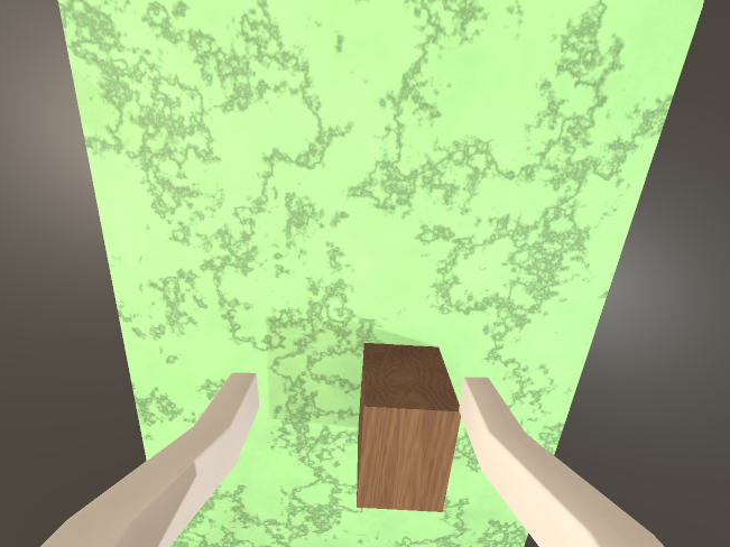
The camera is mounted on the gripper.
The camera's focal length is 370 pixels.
(1) Tell me: the block seen at (405, 428) or the spot at pixel (353, 374), which is nearer the camera?
Solution: the block seen at (405, 428)
(2) Is distance camera to the spot at pixel (379, 234) smaller than 140 millimetres? True or false?
Solution: false
(3) Q: distance between the block seen at (405, 428) and the spot at pixel (678, 40)? Use mm. No need to be exact.
Solution: 303 millimetres
